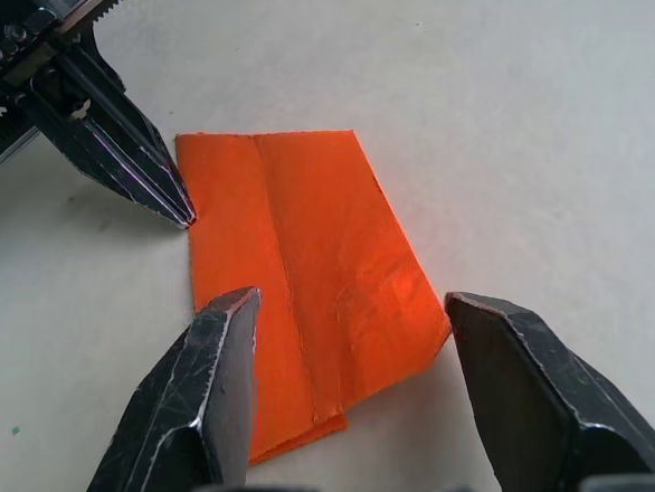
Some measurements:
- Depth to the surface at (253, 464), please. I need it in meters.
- 0.106 meters.
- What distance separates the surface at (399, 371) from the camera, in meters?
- 0.101 meters.
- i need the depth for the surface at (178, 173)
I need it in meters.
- 0.168 meters.
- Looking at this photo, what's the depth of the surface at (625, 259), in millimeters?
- 109 millimeters.
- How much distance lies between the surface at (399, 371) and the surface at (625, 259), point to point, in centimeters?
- 6.4 centimeters.
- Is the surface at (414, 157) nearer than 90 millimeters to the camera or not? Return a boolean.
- False
